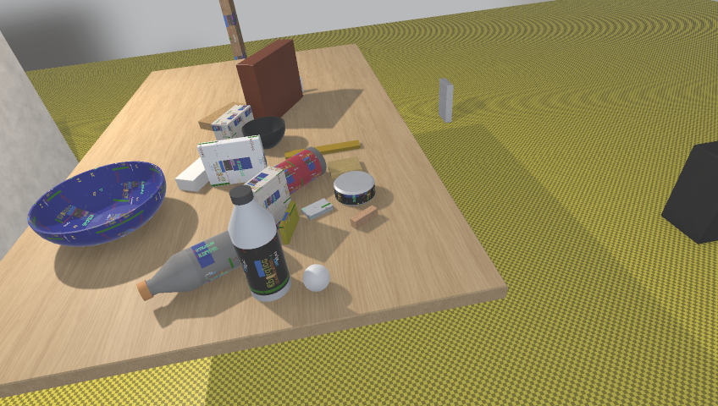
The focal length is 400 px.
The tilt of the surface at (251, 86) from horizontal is 90 degrees.
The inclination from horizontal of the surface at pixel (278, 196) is 90 degrees.
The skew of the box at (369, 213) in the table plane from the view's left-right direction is 41 degrees.
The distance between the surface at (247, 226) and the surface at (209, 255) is 13.8 cm.
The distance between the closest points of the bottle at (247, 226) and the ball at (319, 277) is 2.5 cm.
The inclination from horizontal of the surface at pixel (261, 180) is 1 degree.
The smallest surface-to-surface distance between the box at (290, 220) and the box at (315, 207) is 1.4 cm.
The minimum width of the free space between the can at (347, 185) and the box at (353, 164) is 3.2 cm.
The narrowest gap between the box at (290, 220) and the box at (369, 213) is 10.7 cm.
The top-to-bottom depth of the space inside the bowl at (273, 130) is 4.9 cm.
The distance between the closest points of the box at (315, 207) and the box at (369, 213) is 6.6 cm.
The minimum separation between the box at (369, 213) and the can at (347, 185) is 3.2 cm.
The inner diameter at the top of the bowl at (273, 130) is 10.7 cm.
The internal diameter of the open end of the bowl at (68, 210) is 23.4 cm.
